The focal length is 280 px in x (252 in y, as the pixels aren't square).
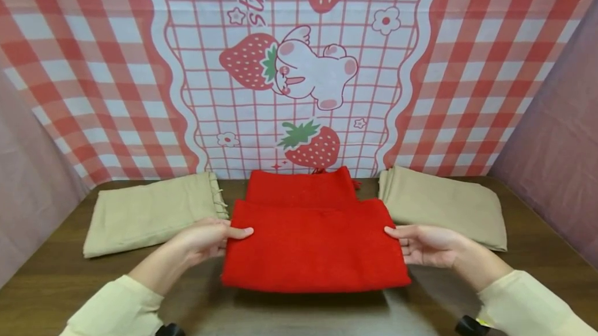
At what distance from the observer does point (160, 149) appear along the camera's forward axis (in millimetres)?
620

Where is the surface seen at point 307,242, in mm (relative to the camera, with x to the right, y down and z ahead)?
(12, 128, 433)

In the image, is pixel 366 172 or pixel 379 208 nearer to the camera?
pixel 379 208

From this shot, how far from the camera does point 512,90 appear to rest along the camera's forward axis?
1.915 ft

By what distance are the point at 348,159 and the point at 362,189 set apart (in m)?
0.091

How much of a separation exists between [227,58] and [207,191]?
307 mm

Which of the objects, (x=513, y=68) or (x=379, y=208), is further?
(x=513, y=68)

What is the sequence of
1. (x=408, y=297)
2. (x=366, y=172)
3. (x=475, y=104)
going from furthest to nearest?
(x=366, y=172) > (x=475, y=104) > (x=408, y=297)

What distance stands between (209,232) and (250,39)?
35.2 cm

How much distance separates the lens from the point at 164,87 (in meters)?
0.511

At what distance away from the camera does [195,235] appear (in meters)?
0.360

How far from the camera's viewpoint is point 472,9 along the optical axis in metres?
0.475

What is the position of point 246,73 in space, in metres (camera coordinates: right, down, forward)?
(-0.097, -0.193, 0.510)

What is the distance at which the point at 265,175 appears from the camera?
0.663 m

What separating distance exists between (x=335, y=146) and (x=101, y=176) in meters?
0.560

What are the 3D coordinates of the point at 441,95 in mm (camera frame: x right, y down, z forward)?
(289, -164, 572)

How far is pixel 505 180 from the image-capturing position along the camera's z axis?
70.4 centimetres

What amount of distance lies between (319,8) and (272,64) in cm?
12.5

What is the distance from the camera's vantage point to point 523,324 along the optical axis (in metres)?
0.307

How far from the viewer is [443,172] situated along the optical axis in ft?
2.338

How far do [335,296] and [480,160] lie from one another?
527 mm

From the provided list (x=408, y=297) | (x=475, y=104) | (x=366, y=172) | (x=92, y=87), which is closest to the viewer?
(x=408, y=297)
